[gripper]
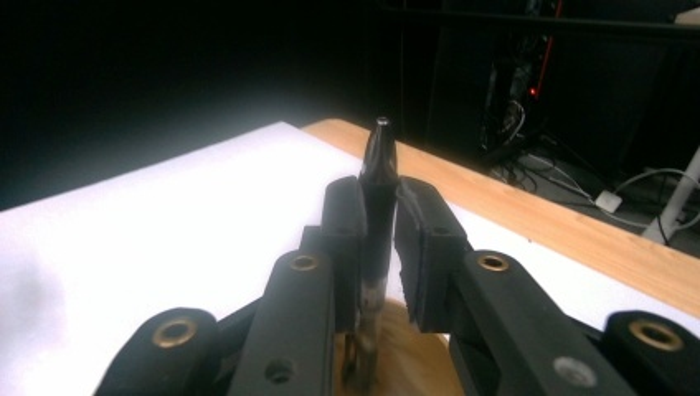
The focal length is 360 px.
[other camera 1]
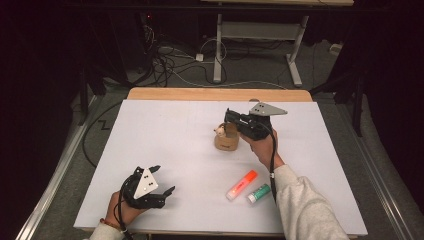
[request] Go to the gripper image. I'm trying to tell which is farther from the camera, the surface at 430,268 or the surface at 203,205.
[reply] the surface at 203,205
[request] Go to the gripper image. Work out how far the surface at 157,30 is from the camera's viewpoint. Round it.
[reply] 62 centimetres
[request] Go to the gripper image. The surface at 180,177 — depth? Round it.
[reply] 42 centimetres
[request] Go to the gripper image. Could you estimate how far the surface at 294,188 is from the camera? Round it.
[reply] 39 centimetres
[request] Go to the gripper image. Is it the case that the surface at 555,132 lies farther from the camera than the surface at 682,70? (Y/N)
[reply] Y
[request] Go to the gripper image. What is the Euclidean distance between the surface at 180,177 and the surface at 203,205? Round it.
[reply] 8 centimetres
